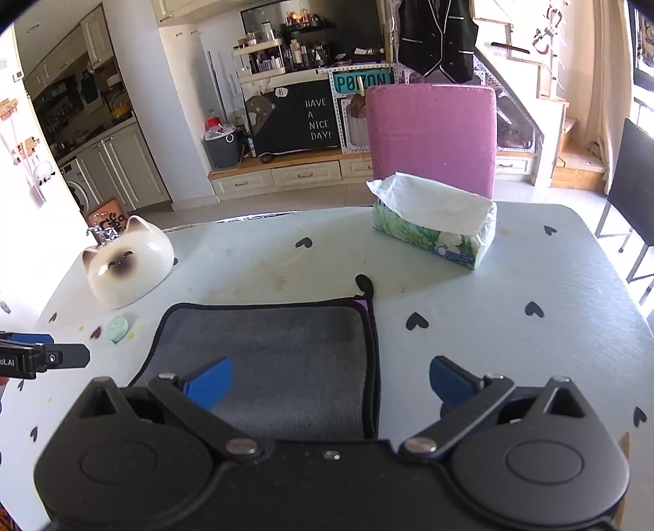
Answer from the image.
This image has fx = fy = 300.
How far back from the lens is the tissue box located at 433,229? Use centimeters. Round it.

36 cm

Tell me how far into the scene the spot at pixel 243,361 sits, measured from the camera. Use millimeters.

332 mm

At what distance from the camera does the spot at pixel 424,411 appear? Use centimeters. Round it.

27 cm

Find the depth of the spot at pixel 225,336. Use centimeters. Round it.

36 cm

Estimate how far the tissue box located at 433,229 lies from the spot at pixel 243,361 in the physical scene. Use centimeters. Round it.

28 cm

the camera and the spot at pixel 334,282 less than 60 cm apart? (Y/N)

Y

